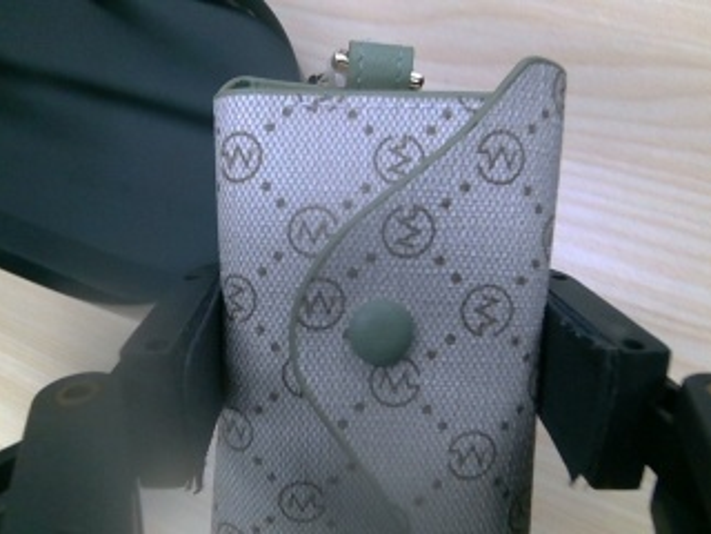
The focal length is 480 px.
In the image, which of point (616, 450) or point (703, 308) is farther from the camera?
point (703, 308)

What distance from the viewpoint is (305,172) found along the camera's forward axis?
74 millimetres

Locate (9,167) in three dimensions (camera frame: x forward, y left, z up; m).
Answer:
(0.232, 0.175, 0.050)

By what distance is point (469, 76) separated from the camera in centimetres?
21.0

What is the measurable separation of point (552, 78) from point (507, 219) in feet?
0.071

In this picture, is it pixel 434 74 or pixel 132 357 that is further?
pixel 434 74

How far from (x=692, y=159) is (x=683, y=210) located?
2.1 centimetres

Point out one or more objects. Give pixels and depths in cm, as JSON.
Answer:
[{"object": "grey patterned key case", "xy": [389, 323], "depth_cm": 7.5}]

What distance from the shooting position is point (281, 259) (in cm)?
7.5

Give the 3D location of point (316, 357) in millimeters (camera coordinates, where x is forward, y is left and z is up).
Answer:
(77, 6, -14)

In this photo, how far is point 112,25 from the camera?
0.229 m

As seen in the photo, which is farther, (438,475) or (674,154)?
(674,154)

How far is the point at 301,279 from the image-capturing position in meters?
0.075

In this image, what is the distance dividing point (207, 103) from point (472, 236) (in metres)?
0.183

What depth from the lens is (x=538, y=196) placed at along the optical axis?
0.075 meters

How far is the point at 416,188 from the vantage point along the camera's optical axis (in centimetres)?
7.3

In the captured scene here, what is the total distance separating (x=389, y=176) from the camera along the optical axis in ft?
0.242

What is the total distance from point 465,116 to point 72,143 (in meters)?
0.223
